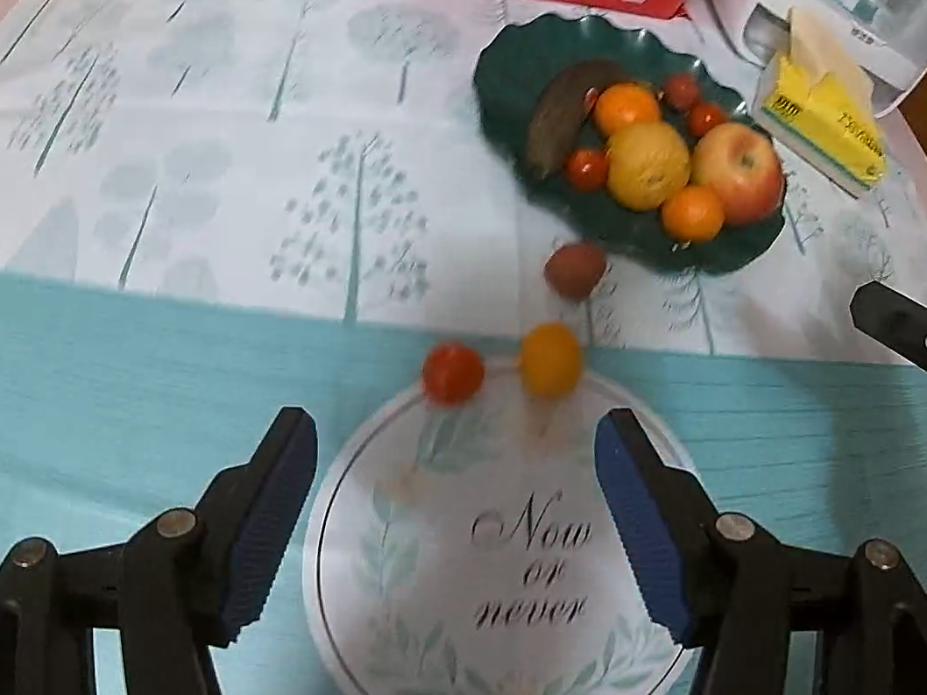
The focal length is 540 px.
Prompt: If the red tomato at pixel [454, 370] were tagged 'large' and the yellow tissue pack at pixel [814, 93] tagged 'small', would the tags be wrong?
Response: Yes

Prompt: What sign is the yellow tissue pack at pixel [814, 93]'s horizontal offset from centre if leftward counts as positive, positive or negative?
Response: Negative

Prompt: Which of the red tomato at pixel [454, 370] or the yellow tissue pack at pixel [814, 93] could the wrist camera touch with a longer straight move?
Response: The yellow tissue pack

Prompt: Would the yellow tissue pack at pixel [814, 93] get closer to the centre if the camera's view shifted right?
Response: Yes

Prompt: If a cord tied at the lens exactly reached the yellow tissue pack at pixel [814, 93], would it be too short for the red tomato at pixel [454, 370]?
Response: No

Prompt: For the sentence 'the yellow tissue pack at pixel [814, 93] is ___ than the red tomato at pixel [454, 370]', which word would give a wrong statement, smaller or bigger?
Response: Smaller

